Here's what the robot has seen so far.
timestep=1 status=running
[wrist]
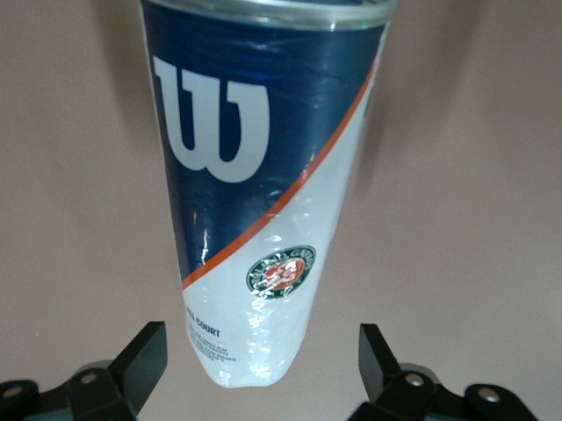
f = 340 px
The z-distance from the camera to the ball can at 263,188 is 0.101 meters.
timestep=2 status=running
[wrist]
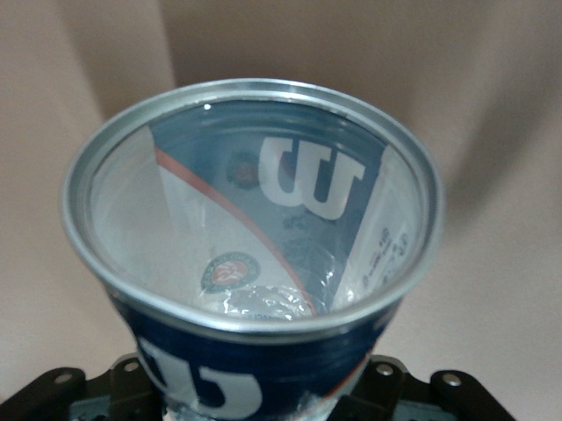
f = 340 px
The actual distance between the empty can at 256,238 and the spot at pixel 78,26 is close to 0.094 meters.
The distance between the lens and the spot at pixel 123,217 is 0.106 meters.
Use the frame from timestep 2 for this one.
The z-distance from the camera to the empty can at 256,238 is 0.144 meters.
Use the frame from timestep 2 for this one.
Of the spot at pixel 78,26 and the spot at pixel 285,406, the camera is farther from the spot at pixel 78,26.
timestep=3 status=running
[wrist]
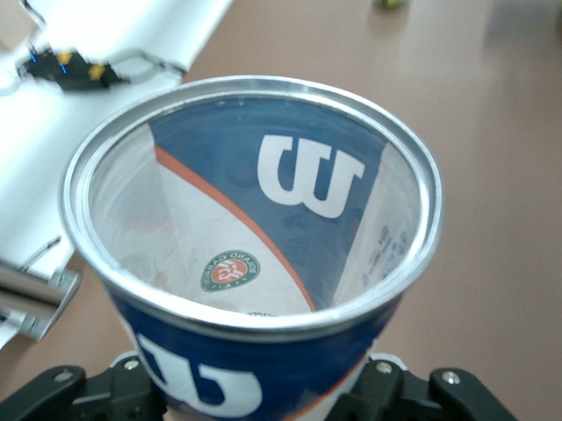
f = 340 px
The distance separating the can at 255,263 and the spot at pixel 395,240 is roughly 0.067 meters.
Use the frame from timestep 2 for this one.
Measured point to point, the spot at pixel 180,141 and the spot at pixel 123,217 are 0.030 meters apart.
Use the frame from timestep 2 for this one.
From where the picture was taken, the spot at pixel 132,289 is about 0.063 meters away.
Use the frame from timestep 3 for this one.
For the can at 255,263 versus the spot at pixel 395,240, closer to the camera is the spot at pixel 395,240.
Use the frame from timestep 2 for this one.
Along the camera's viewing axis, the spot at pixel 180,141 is 0.113 meters out.
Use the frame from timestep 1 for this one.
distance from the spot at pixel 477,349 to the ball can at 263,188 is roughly 0.321 meters
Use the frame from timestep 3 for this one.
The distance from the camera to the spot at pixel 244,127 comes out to 0.118 meters.
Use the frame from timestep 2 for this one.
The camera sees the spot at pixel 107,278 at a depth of 0.066 meters.
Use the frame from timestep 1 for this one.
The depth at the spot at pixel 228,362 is 0.175 meters.
